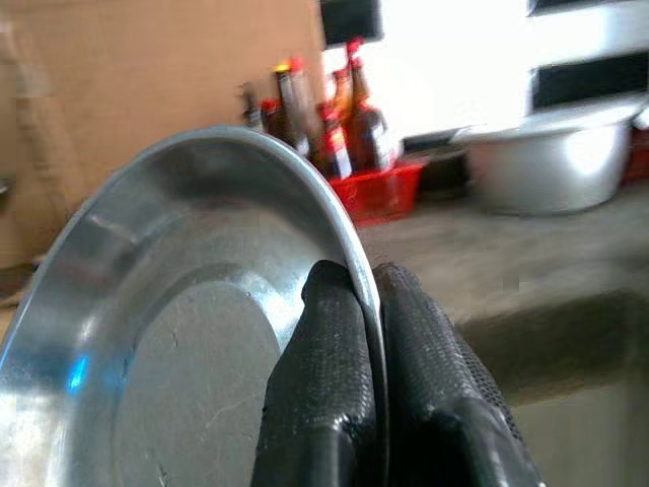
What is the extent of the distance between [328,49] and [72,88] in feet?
1.70

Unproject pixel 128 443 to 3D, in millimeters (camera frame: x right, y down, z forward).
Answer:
(-72, 76, 150)

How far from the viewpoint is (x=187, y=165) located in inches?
5.80

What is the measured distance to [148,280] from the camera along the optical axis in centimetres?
17.2

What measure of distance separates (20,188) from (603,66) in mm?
1243

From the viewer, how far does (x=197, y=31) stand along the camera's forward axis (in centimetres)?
80.4

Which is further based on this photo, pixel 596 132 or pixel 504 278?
pixel 596 132

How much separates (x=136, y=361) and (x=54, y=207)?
85.3 centimetres

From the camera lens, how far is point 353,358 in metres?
0.06

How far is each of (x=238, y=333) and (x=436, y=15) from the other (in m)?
0.87

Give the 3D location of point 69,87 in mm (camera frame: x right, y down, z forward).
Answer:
(-511, -302, 820)

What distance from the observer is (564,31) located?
0.84 m

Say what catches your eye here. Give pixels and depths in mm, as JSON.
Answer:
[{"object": "dish", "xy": [183, 345], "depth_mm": 150}]

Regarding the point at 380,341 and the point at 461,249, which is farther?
the point at 461,249

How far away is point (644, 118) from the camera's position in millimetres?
548

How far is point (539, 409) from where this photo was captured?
35.1 centimetres

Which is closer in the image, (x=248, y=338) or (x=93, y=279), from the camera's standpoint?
(x=248, y=338)

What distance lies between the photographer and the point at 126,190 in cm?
15.7
